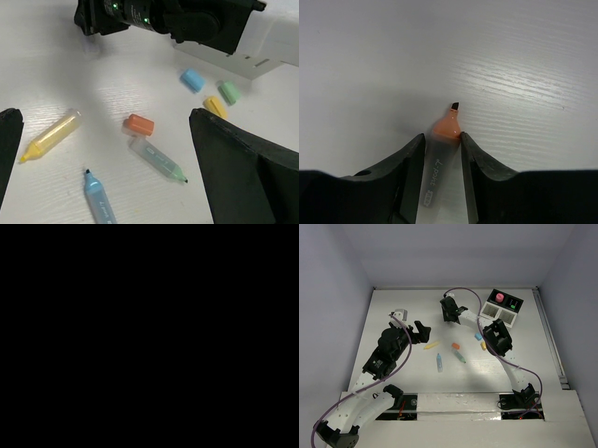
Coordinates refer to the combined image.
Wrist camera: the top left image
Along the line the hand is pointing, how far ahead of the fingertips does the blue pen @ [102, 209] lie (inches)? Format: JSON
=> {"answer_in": 0.8}
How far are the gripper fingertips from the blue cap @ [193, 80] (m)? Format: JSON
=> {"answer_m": 0.385}
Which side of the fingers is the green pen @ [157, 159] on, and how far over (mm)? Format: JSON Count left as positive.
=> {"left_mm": -67}
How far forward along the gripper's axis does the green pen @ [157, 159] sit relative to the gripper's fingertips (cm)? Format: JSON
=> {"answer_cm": 9.6}
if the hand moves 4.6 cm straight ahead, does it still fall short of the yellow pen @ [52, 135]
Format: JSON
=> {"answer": true}
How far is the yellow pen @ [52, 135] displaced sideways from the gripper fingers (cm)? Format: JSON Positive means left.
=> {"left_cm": 8.0}
